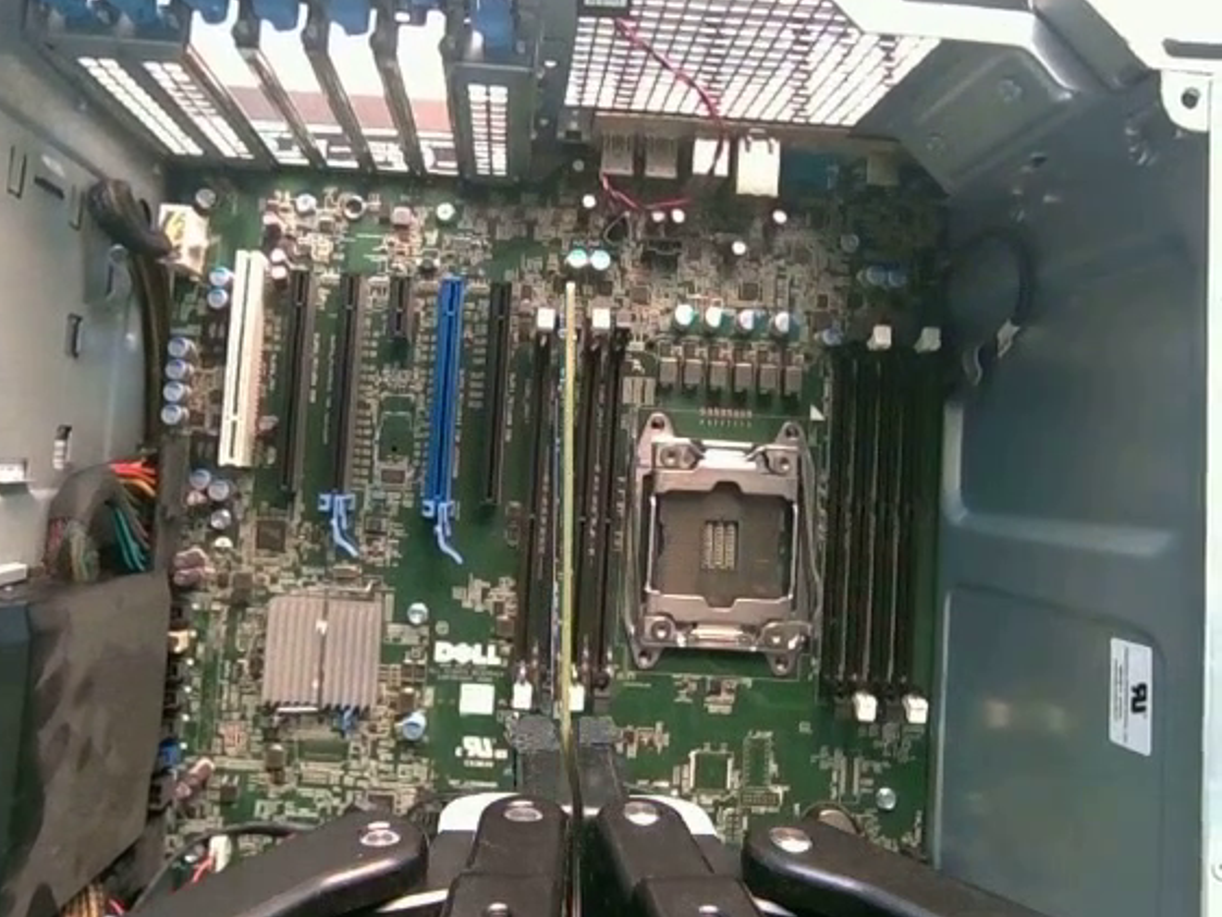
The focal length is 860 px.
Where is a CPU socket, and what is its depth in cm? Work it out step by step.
Position in the image: (715, 521)
Endpoints: (718, 650), (726, 443)
Apparent span = √((726 − 718)² + (650 − 443)²) = 207 px
Actual span ≈ 8.5 cm
Depth = focal length × actual span / apparent span = 860 × 8.5 / 207 = 35.3 cm
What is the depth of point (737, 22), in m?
0.26
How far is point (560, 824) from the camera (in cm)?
9.5
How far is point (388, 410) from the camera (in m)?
0.36
